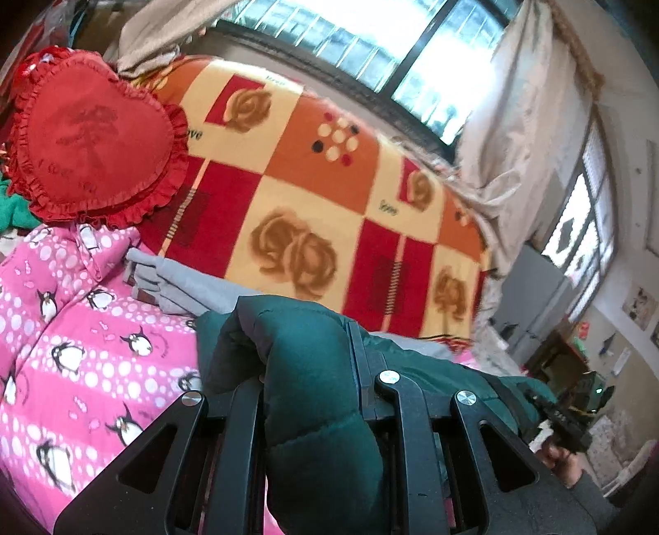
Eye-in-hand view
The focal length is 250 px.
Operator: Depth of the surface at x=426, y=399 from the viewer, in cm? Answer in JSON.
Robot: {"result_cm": 7.2}
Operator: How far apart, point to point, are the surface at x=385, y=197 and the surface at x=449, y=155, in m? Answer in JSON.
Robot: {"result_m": 0.613}
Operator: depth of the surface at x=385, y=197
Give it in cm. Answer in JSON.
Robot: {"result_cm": 64.1}
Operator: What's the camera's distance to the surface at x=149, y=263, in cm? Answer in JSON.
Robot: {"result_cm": 34.6}
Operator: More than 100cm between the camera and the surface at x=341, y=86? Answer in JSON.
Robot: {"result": false}
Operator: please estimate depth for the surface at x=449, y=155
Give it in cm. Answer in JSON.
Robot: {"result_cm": 97.2}
